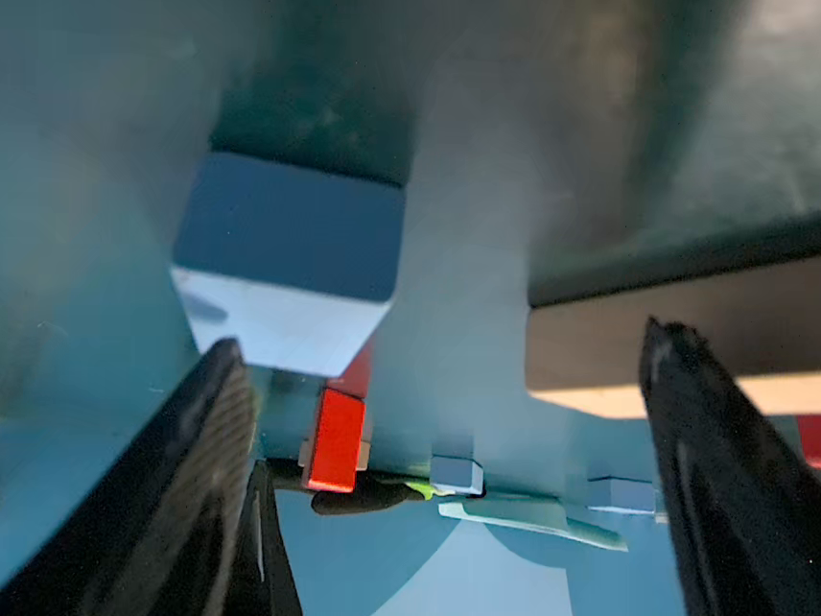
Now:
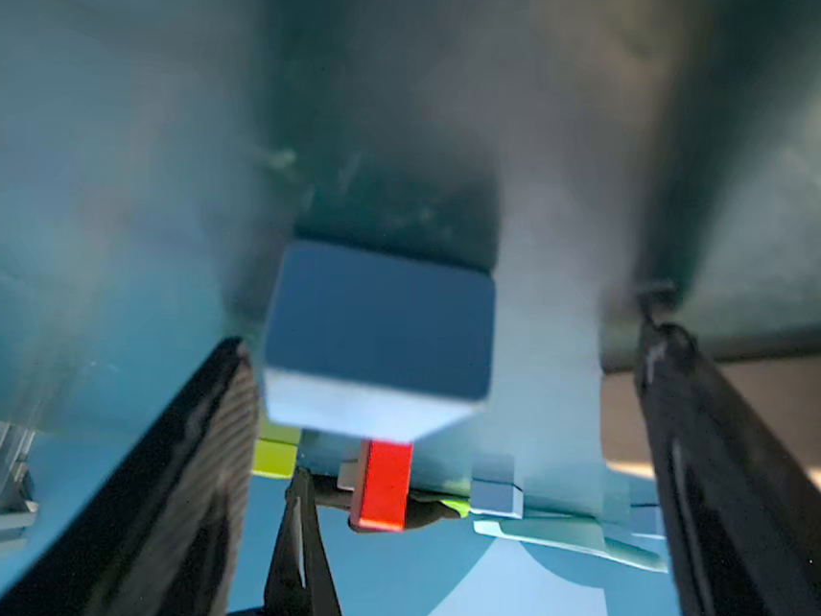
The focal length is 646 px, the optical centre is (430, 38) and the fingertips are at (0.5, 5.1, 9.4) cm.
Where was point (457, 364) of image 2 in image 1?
[364, 270]
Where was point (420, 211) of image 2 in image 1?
[323, 113]
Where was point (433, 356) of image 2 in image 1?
[340, 263]
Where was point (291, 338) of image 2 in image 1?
[199, 244]
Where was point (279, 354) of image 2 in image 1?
[185, 257]
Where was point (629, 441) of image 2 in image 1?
[555, 370]
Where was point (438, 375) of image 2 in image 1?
[343, 280]
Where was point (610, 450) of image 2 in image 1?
[534, 380]
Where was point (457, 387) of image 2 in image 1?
[362, 291]
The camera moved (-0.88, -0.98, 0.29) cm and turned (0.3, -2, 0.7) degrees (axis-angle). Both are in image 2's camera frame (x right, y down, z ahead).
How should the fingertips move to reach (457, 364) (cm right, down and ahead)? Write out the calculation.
In image 1: (364, 270)
Lens distortion: small
Without the rotation = (364, 270) rotated by (-0.3, 2, -0.7) degrees = (389, 274)
Parallax in y = 274 - 364 = -90 px
Pixels from centre = 274 - 38 = 236 px
Depth = (focal length · move down - pixels from centre · move ahead) / parallax = (646 · (-0.98) - 236 · 0.29) / (-90) = (-633.08 - 68.44) / (-90) = -701.52 / (-90) = 7.8 cm
Right of the camera ≈ 0.3 cm
Down from the camera ≈ 3.7 cm
Offset = (right, down, depth) - fingertips = (0.3, 3.7, 7.8) - (0.5, 5.1, 9.4) = (-0.2, -1.4, -1.6) cm
Between the fingers? no
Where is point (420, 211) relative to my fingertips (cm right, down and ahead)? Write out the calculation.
In image 1: (323, 113)
Lens distortion: small
Without the rotation = (323, 113) rotated by (-0.3, 2, -0.7) degrees = (347, 117)
Parallax in y = 117 - 211 = -94 px
Pixels from centre = 117 - 38 = 79 px
Depth = (focal length · move down - pixels from centre · move ahead) / parallax = (646 · (-0.98) - 79 · 0.29) / (-94) = (-633.08 - 22.91) / (-94) = -655.99 / (-94) = 7.0 cm
Right of the camera ≈ -0.1 cm
Down from the camera ≈ 1.7 cm
Offset = (right, down, depth) - fingertips = (-0.1, 1.7, 7.0) - (0.5, 5.1, 9.4) = (-0.6, -3.4, -2.4) cm
Between the fingers? no
